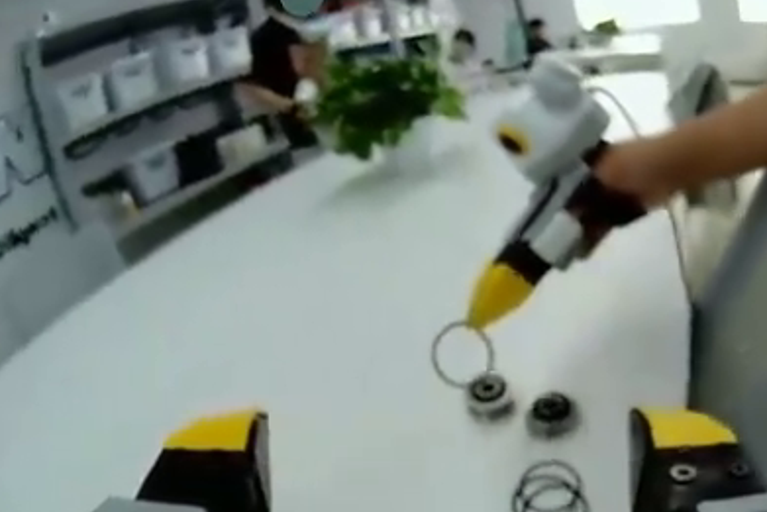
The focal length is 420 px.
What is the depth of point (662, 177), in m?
0.280
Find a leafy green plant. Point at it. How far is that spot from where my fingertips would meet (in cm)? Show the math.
Where the fingertips would meet: pixel (451, 415), depth ≈ 11.6 cm
Leafy green plant: pixel (371, 102), depth ≈ 85.5 cm
Ahead = object depth − fingertip depth = 85.5 − 11.6 = 73.9 cm
Right of the fingertips ≈ -14.7 cm
Down from the fingertips ≈ -30.9 cm
Distance = √(ahead² + right² + down²) = √(73.9² + (-14.7)² + (-30.9)²) = 81.4 cm
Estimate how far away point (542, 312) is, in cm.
42.4
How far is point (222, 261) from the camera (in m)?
0.767
